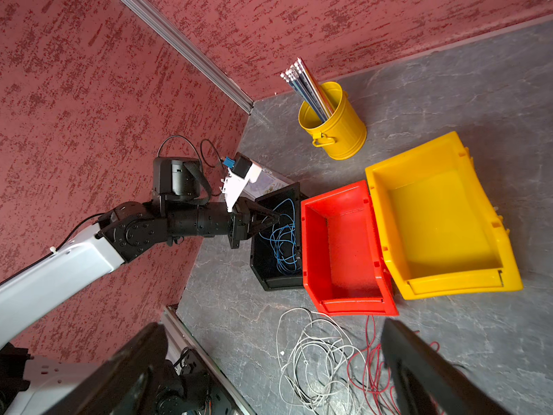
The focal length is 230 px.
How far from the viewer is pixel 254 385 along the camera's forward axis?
46.3 cm

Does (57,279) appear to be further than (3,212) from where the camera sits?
No

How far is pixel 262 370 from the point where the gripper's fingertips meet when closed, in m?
0.443

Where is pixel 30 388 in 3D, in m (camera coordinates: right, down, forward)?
(-0.317, 0.217, 0.294)

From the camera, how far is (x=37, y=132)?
1.649 feet

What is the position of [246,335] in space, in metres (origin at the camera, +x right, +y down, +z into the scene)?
(-0.067, 0.261, 0.513)

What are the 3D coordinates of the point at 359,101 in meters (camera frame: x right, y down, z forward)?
(0.185, -0.222, 0.523)

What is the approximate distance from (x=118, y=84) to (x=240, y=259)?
536 millimetres

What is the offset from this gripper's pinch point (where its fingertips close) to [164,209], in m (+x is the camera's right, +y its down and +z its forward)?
(-0.173, -0.046, 0.262)

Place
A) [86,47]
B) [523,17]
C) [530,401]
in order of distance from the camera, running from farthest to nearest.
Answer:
[86,47] → [523,17] → [530,401]

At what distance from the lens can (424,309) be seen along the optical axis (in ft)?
1.091

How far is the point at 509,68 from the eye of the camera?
1.180 feet

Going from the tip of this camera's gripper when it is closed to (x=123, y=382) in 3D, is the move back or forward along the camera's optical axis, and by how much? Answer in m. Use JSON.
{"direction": "back", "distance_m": 0.024}

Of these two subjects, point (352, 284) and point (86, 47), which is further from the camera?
point (86, 47)

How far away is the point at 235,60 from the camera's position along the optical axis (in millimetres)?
698

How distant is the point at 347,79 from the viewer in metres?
0.568

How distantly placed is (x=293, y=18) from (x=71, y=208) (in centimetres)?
67.5

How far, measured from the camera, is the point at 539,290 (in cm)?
27.3

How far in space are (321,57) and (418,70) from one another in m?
0.232

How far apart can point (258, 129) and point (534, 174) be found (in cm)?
62.7

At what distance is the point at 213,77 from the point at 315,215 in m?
0.596

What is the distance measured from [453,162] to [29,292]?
0.578 m

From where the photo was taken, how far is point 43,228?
0.532 m

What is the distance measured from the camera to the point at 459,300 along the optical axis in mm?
313

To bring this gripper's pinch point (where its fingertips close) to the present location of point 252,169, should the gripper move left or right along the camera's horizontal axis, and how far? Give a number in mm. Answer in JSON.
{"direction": "left", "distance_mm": 40}

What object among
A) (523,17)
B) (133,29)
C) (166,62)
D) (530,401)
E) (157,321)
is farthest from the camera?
(157,321)

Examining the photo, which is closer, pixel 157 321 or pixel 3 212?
pixel 3 212
